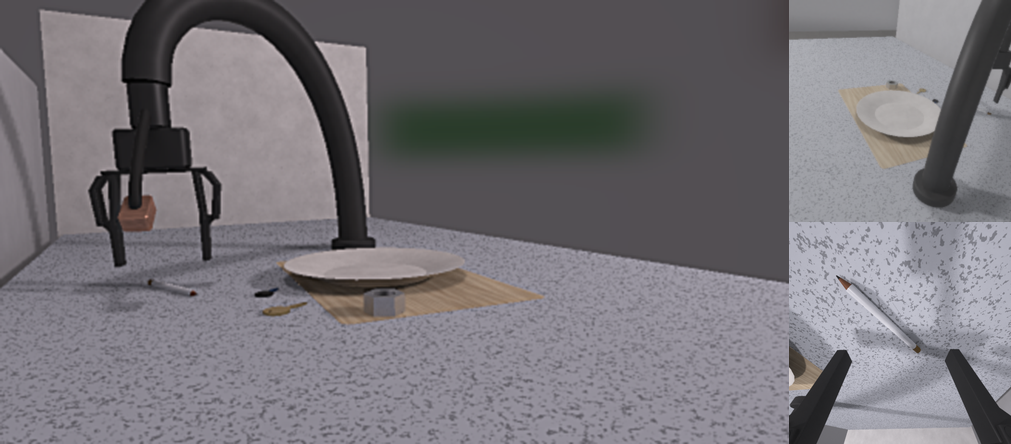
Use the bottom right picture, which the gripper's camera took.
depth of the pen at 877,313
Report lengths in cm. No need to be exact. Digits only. 10
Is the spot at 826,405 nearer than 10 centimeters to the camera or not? yes
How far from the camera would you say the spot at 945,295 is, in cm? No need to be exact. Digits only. 10
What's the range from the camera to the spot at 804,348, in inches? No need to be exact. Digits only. 6
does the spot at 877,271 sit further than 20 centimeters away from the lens no
